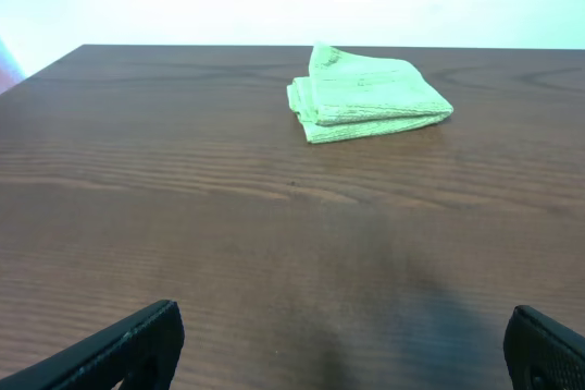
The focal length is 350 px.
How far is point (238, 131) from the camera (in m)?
0.399
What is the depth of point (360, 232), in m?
0.287
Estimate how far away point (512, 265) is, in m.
0.260
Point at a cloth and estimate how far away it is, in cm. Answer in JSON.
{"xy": [365, 96], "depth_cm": 37.5}
